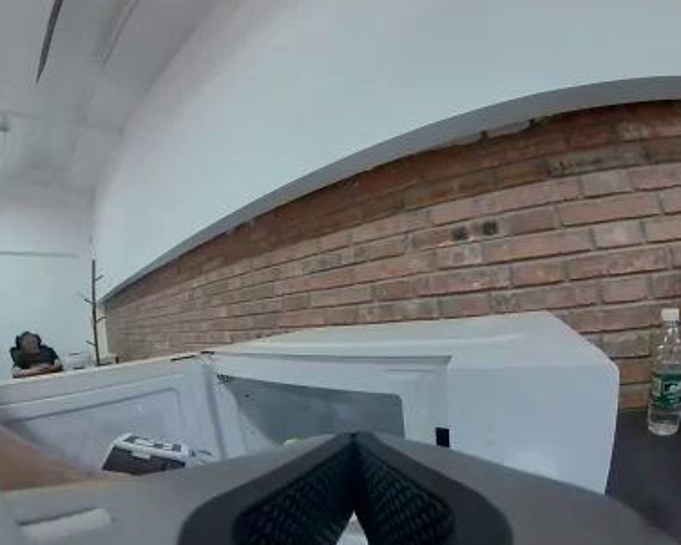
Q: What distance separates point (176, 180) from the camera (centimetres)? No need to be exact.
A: 128 cm, roughly.
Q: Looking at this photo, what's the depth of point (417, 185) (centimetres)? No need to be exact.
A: 69 cm or so.
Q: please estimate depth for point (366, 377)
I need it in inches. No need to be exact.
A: The camera is 8 in from point (366, 377).
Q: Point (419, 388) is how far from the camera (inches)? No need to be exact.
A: 7 in, roughly.
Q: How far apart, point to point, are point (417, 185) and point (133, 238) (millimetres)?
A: Around 1970 mm.
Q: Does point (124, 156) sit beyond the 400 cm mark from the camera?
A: Nope.
